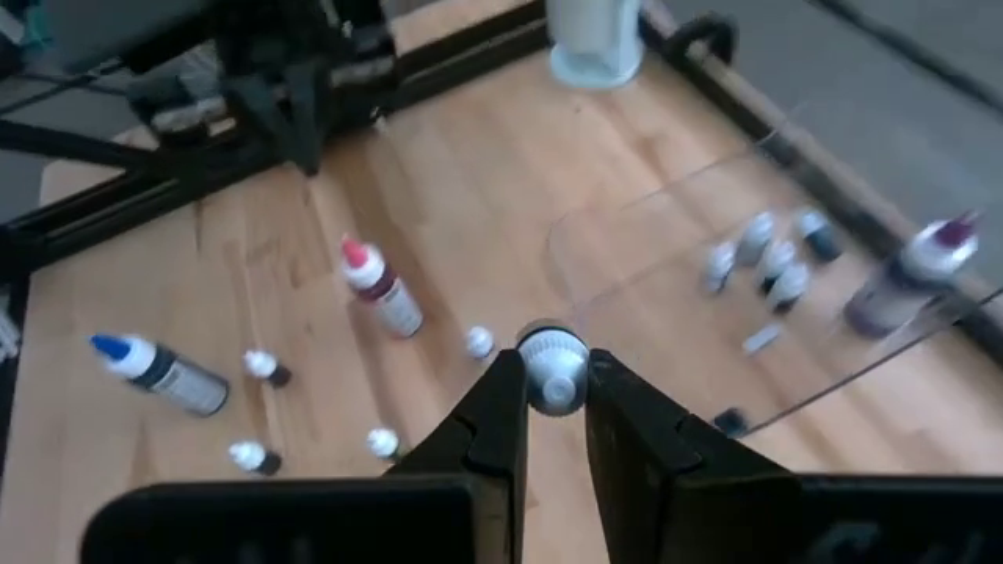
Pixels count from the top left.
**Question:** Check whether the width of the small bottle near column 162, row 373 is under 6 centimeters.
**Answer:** yes

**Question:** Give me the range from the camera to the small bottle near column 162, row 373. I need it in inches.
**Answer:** 14.4 inches

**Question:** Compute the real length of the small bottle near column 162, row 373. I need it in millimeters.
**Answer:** 112 millimeters

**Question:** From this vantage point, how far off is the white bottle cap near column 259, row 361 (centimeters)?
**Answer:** 40.0 centimeters

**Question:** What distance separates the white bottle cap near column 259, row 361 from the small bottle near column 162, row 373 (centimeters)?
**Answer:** 6.5 centimeters

